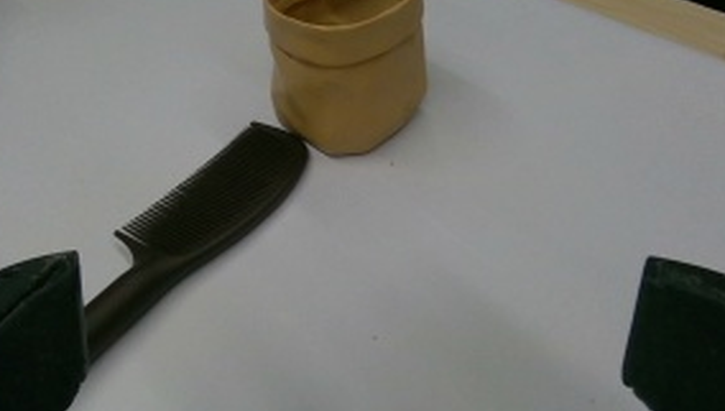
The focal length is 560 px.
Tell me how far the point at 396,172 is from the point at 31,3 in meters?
0.337

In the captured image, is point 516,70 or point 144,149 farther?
point 516,70

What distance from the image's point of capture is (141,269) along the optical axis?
235 millimetres

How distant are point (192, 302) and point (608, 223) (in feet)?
0.635

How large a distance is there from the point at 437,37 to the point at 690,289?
32.1cm

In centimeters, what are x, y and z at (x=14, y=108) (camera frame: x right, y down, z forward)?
(-22.1, -6.2, 33.0)

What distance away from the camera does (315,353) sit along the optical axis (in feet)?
0.733

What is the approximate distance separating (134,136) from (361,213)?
0.144 meters

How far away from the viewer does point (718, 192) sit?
284mm

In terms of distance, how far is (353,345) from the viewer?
0.741 ft

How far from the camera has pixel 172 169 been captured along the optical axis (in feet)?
0.963

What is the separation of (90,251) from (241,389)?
0.353ft

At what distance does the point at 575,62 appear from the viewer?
35.6cm

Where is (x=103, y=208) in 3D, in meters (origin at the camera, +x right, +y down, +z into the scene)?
(-0.135, 0.001, 0.275)

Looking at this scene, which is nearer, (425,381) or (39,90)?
(425,381)

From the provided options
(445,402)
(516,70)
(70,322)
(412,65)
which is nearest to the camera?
(70,322)

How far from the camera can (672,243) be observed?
26.3 cm

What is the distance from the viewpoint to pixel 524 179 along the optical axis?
0.948 ft

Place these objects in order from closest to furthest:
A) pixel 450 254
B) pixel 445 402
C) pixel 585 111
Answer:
pixel 445 402
pixel 450 254
pixel 585 111

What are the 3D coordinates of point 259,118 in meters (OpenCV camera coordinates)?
(-0.060, -0.050, 0.320)

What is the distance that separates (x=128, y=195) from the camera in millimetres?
281

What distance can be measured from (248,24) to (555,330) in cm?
28.4

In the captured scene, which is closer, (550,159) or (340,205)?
(340,205)
